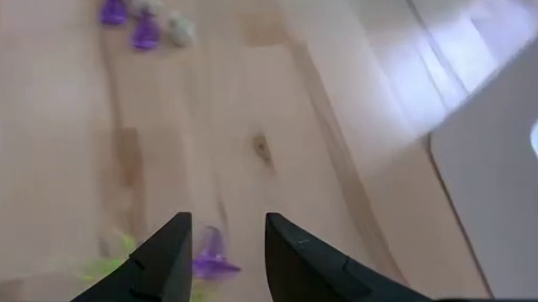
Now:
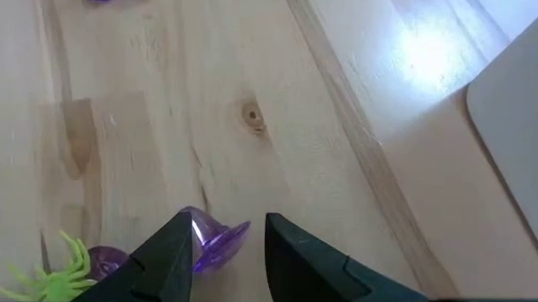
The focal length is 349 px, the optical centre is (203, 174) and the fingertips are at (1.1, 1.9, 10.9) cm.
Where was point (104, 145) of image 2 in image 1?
[147, 165]
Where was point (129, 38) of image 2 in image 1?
[167, 80]
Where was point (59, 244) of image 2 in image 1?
[114, 238]
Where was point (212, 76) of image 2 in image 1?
[231, 114]
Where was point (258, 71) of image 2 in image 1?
[267, 110]
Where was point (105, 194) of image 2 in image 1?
[147, 204]
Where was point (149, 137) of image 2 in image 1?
[181, 161]
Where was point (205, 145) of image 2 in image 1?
[224, 170]
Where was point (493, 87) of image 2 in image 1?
[454, 134]
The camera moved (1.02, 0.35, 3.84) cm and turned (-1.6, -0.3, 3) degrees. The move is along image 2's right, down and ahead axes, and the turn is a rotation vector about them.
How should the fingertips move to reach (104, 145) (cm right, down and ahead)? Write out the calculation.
In image 1: (147, 165)
Lens distortion: small
With the camera's turn undone = (147, 165) rotated by (1.6, 0.3, -3) degrees = (148, 158)
Disparity in x = 148 - 104 = 44 px
Pixels from centre = 148 - 203 = -55 px
Depth = (focal length × move right - pixels from centre × move ahead) / disparity = (349 × 1.02 - (-55) × 3.84) / 44 = (355.98 - (-211.2)) / 44 = 567.18 / 44 = 12.9 cm
Right of the camera = (x - centre x) × depth / focal length = (104 - 203) × 12.9 / 349 = -3.7 cm
Down from the camera = (y - centre y) × depth / focal length = (145 - 174) × 12.9 / 349 = -1.1 cm
From the fingertips = (right, down, depth) - fingertips = (-3.7, -1.1, 12.9) - (1.1, 1.9, 10.9) = (-4.8, -3.0, 2.0) cm
Between the fingers? no
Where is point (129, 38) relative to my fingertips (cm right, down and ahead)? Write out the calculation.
In image 1: (167, 80)
Lens distortion: small
With the camera's turn undone = (167, 80) rotated by (1.6, 0.3, -3) degrees = (163, 72)
Disparity in x = 163 - 129 = 34 px
Pixels from centre = 163 - 203 = -40 px
Depth = (focal length × move right - pixels from centre × move ahead) / disparity = (349 × 1.02 - (-40) × 3.84) / 34 = (355.98 - (-153.6)) / 34 = 509.58 / 34 = 15.0 cm
Right of the camera = (x - centre x) × depth / focal length = (129 - 203) × 15.0 / 349 = -3.2 cm
Down from the camera = (y - centre y) × depth / focal length = (38 - 174) × 15.0 / 349 = -5.8 cm
From the fingertips = (right, down, depth) - fingertips = (-3.2, -5.8, 15.0) - (1.1, 1.9, 10.9) = (-4.3, -7.7, 4.1) cm
Between the fingers? no
